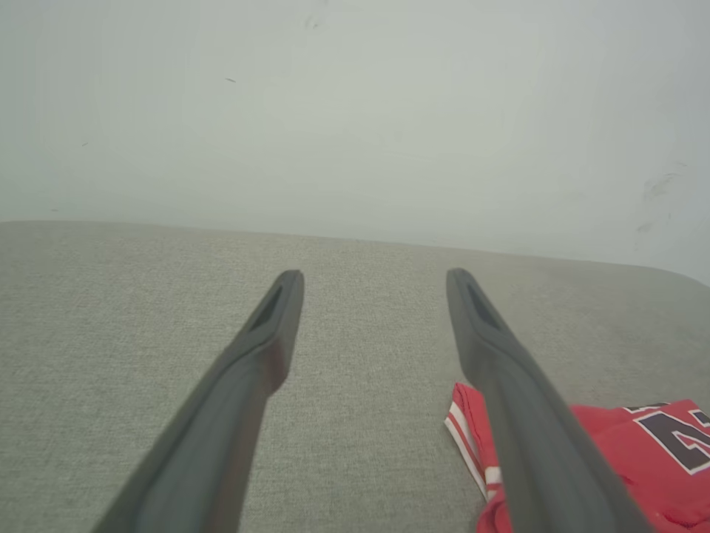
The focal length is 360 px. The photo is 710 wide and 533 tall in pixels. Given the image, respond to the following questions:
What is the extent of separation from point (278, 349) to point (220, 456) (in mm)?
26

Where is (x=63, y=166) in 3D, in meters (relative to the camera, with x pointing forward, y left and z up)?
(0.565, 0.441, 0.152)

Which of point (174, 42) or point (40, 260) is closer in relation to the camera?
point (40, 260)

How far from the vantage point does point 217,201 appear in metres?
0.613

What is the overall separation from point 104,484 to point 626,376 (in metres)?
0.390

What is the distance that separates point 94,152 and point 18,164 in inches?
4.51

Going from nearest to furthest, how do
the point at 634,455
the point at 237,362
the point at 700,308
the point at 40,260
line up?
1. the point at 237,362
2. the point at 634,455
3. the point at 40,260
4. the point at 700,308

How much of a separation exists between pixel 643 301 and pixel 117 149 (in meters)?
0.781

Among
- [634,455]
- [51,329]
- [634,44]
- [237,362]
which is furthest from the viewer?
[634,44]

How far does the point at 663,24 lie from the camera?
1.750 feet

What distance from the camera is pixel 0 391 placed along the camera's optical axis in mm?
230

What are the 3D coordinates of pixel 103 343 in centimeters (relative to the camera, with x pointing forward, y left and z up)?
(27.3, 18.0, -5.5)

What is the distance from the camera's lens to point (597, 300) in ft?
1.383

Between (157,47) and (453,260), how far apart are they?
19.64 inches

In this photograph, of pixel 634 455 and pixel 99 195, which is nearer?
pixel 634 455

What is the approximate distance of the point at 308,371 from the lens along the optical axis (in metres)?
0.271

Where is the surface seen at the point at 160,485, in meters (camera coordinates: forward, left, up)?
(0.055, 0.028, -0.032)

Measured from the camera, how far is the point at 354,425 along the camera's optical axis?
239mm

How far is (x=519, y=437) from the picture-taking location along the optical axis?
6.1cm

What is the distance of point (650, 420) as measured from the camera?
0.796ft

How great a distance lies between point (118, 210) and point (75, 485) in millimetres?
520

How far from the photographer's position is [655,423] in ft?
0.788

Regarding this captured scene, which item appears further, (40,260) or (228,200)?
(228,200)
